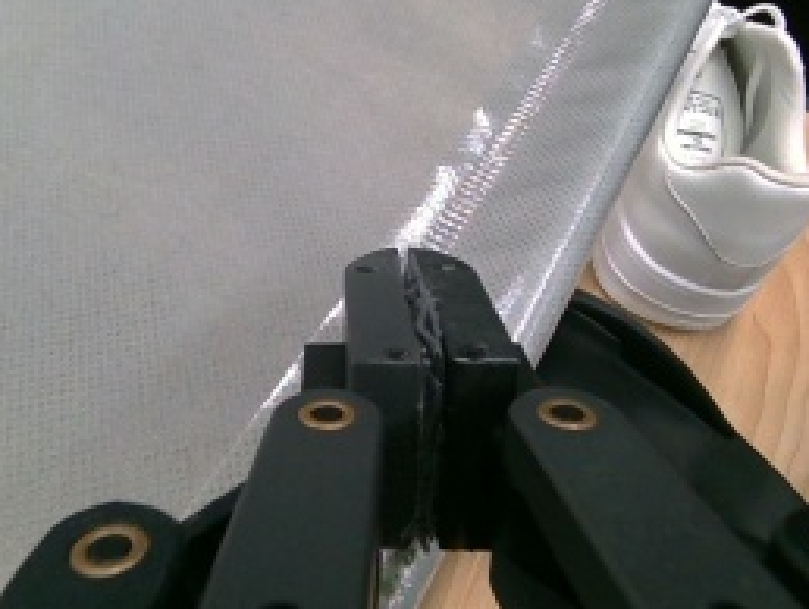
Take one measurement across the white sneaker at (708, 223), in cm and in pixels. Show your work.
True span ≈ 14.4 cm
Edges: (660, 321), (796, 49)
Apparent span = √((796 - 660)² + (321 - 49)²) = 304 px
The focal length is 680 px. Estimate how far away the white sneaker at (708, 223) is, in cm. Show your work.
Distance = focal length · true span / apparent span = 680 · 14.4 / 304 = 32.2 cm
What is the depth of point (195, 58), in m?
0.146
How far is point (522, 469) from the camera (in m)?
0.069
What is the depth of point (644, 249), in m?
0.330
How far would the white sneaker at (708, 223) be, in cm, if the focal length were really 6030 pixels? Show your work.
Distance = focal length · true span / apparent span = 6030 · 14.4 / 304 = 285.6 cm
